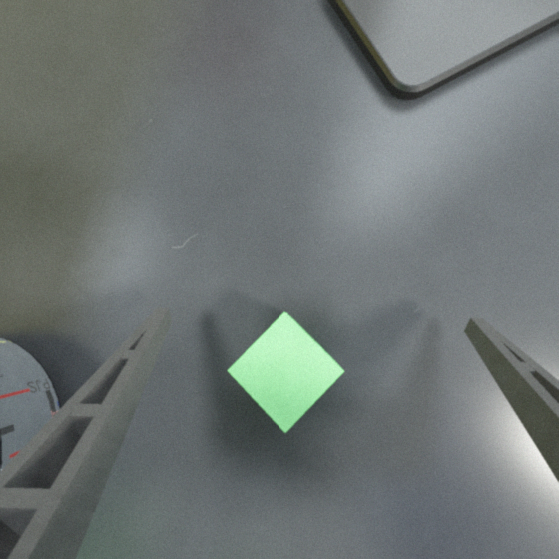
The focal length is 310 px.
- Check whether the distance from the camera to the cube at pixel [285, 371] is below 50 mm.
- No.
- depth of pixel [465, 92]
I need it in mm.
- 138 mm.
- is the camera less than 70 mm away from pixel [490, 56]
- No.
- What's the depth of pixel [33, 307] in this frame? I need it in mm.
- 138 mm.
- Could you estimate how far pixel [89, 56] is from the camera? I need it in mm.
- 154 mm.
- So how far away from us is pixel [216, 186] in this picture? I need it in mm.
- 140 mm.
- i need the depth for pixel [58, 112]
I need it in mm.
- 151 mm.
